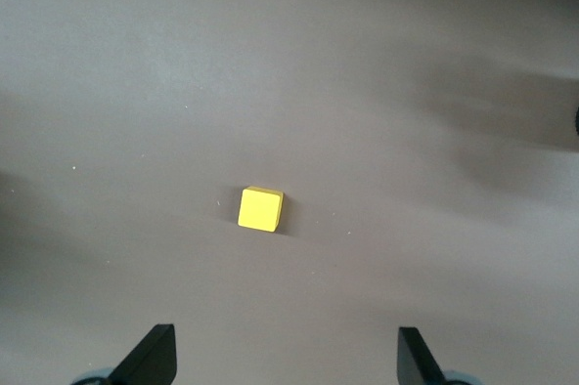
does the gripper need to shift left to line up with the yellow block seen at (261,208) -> Yes.
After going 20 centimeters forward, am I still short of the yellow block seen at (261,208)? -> Yes.
